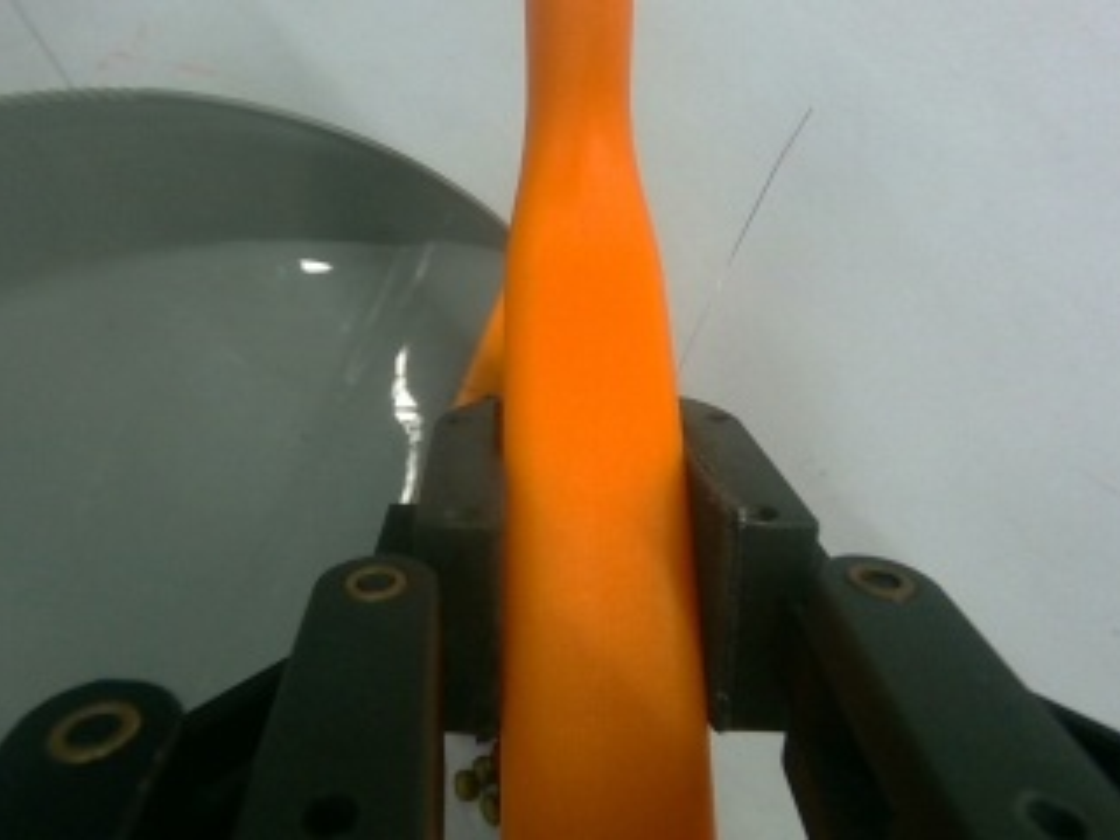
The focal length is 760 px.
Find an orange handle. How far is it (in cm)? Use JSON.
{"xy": [603, 743], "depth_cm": 7.6}
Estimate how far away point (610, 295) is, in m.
0.104
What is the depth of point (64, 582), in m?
0.149
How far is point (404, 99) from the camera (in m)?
0.204
